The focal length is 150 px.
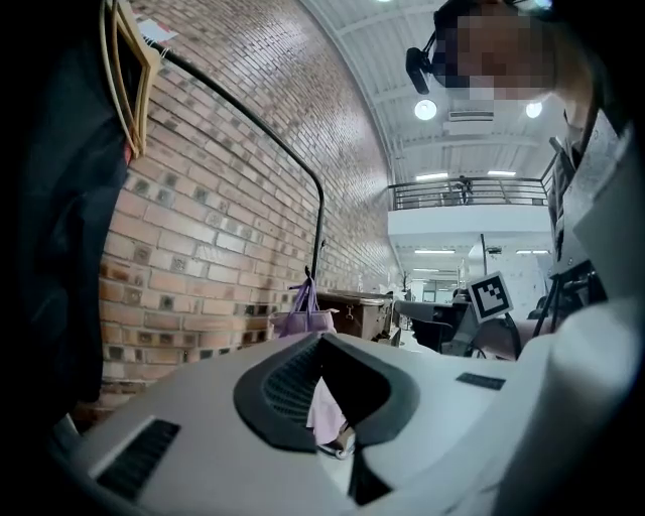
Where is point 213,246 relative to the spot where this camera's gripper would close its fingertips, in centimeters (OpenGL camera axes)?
(-39.4, 9.3, -35.6)

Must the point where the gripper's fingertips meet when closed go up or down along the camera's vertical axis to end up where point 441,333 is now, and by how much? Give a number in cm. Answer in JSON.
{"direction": "down", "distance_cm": 7.3}

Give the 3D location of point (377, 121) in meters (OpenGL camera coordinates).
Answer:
(1.622, 4.101, -3.519)

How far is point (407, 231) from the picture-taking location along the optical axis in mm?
3715

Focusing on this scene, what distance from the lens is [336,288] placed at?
4.176 feet

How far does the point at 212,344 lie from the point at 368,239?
2.08 m

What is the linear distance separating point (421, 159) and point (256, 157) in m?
6.55

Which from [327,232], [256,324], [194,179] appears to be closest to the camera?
[194,179]

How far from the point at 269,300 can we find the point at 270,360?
0.67 metres

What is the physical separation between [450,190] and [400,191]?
4.904ft

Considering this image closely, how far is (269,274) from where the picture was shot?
68.4 cm

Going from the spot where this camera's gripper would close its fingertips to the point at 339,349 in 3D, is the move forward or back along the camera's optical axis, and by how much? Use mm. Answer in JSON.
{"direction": "back", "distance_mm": 26}

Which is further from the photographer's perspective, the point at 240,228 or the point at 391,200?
the point at 391,200

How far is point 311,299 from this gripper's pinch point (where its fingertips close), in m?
0.45

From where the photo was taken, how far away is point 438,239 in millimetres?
3737

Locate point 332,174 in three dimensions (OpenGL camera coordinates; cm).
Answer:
(7.4, 70.2, -119.1)

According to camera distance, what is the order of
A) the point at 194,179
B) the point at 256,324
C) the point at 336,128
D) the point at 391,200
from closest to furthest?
the point at 194,179 → the point at 256,324 → the point at 336,128 → the point at 391,200

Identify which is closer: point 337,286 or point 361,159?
point 337,286

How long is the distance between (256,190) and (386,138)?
18.295 ft

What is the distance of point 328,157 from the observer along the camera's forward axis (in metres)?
1.14

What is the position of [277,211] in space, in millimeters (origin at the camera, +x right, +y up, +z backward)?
(-226, 231, -719)

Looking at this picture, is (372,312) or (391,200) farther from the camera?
(391,200)

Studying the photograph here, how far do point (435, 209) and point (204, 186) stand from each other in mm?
4817

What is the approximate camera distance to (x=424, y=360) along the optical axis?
6.2 centimetres

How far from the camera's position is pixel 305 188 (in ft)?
2.96

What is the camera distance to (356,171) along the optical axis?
5.635 feet

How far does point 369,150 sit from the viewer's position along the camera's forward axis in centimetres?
240.8
